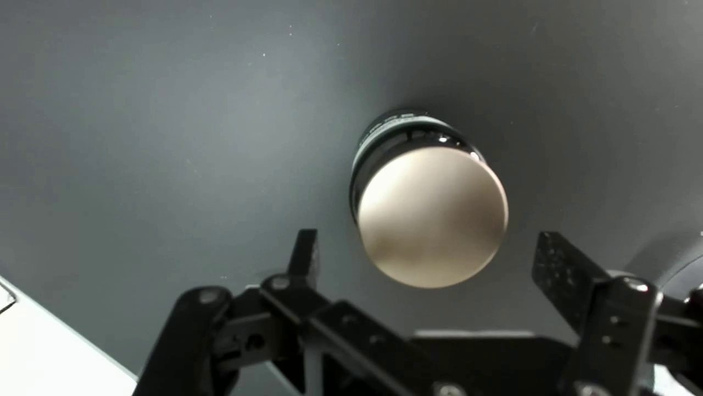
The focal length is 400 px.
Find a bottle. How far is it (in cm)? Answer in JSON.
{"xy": [431, 217], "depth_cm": 15.7}
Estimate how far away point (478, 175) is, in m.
0.152
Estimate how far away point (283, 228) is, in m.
0.279
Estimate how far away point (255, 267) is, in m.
0.289
